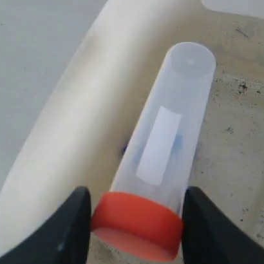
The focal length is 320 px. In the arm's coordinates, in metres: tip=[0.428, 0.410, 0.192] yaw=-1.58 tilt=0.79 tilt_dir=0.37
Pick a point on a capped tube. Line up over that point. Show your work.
Capped tube: pixel (168, 125)
Going straight down, the gripper lands at: (137, 209)
Gap right in the image ≈ 0.011 m
Gap up in the image ≈ 0.035 m
Image right, in the arm's axes = (cos(yaw), sin(yaw)) = (cos(-1.58), sin(-1.58)) = (-0.009, -1.000)
Image up, in the arm's axes = (-sin(yaw), cos(yaw)) = (1.000, -0.009)
Move = gap right * image right + gap up * image up = 0.011 * (-0.009, -1.000) + 0.035 * (1.000, -0.009) = (0.035, -0.011) m
New position = tip + move = (0.428, 0.410) + (0.035, -0.011) = (0.463, 0.399) m
Length of the move = sqrt(0.035^2 + (-0.011)^2) = 0.037 m
Lined up before moving (within 0.02 m)? 0.037 >= 0.02, so no
